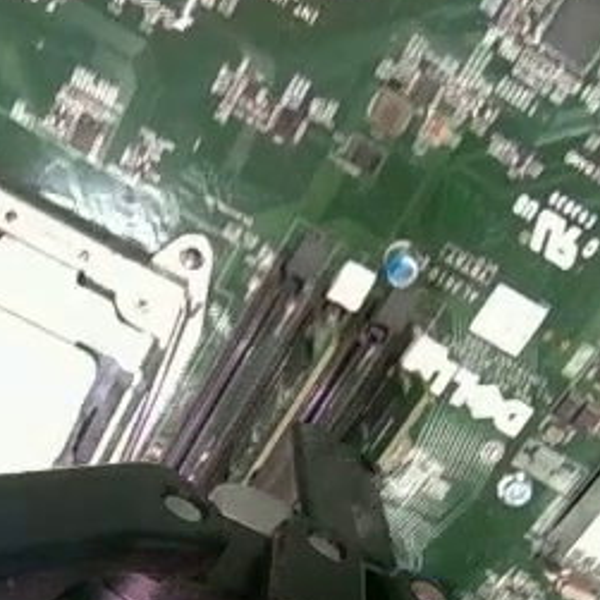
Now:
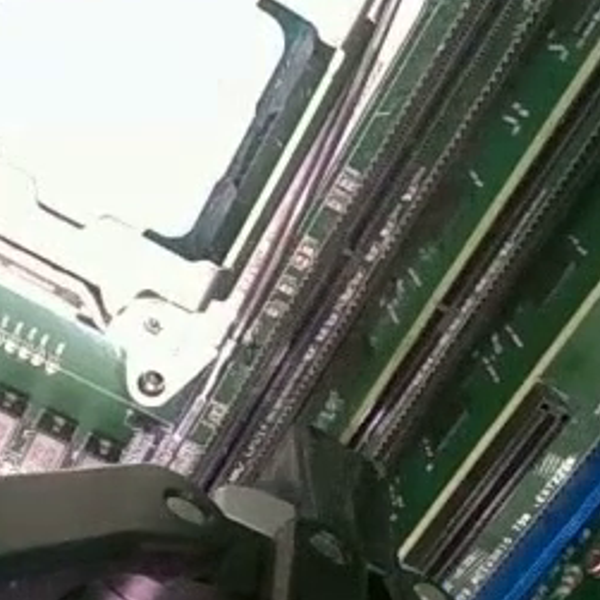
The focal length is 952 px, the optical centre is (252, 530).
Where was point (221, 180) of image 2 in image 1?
[64, 447]
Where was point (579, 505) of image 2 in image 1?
out of view
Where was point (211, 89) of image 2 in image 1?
[47, 396]
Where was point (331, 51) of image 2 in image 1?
[131, 374]
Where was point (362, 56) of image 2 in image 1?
[156, 371]
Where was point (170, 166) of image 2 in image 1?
[22, 444]
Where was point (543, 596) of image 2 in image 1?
out of view
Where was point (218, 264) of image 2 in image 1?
hidden
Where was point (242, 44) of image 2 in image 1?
[67, 368]
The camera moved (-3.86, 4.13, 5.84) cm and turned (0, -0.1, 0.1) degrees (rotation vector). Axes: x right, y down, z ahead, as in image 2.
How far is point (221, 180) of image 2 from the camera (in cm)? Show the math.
Same point in image 1: (64, 447)
Lens distortion: small
Without the rotation = (64, 447) rotated by (0, 0.1, -0.1) degrees = (66, 447)
Parallax in y = 447 - 180 = 267 px
Pixels from centre = 447 - 530 = -83 px
Depth = (focal length · move down - pixels from centre · move ahead) / parallax = (952 · 4.13 - (-83) · 5.84) / 267 = (3931.76 - (-484.72)) / 267 = 4416.48 / 267 = 16.5 cm
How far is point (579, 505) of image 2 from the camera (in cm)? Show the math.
Same point in image 1: out of view, so can't triangulate
Estimated depth ≈ 18.6 cm
